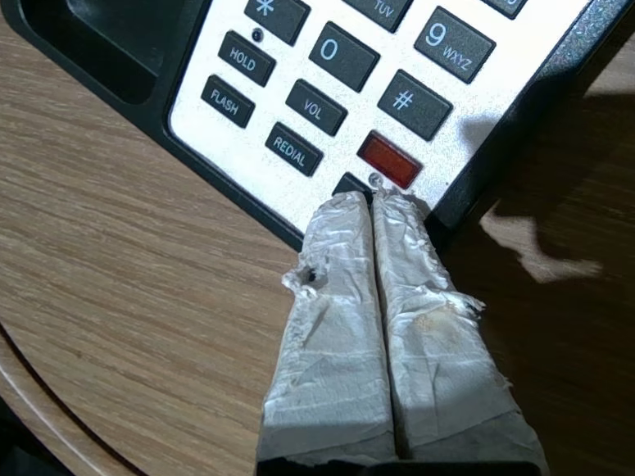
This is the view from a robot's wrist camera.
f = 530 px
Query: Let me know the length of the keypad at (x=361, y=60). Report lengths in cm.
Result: That's around 1.4 centimeters.
